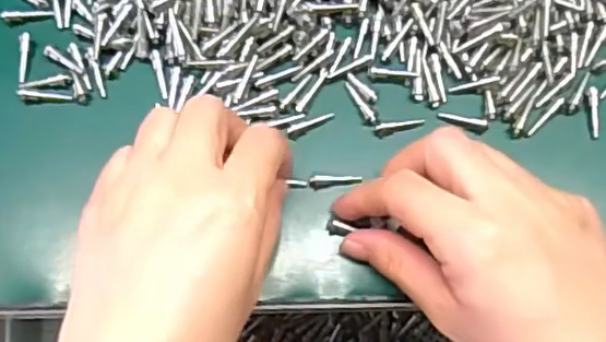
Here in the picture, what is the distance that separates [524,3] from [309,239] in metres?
0.157

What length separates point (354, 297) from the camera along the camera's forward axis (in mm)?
304

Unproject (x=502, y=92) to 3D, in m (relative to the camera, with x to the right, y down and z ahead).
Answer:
(0.096, -0.038, 0.330)

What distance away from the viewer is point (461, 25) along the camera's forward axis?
32.8cm

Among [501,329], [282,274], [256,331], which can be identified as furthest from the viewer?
[256,331]

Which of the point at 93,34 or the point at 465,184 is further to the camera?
the point at 93,34

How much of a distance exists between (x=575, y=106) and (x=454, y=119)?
5.9 centimetres

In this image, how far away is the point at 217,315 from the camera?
24.1cm

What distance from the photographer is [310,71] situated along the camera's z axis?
0.331 m

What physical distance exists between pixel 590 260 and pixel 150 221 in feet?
0.545

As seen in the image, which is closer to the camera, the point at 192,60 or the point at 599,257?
the point at 599,257

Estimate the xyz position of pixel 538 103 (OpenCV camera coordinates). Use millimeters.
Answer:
(114, -33, 330)

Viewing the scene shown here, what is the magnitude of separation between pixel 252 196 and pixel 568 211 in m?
0.121

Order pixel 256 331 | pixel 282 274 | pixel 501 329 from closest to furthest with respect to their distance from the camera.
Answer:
pixel 501 329 < pixel 282 274 < pixel 256 331

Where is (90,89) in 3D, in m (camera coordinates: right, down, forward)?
(-0.103, -0.040, 0.327)

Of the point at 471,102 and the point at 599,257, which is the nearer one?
the point at 599,257

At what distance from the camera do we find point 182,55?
0.326m

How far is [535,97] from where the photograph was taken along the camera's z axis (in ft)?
1.083

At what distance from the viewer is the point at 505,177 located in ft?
0.866

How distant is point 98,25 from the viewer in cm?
32.9

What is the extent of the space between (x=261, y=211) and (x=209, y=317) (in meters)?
0.044

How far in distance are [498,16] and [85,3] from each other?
0.201m

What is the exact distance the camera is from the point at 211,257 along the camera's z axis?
240mm
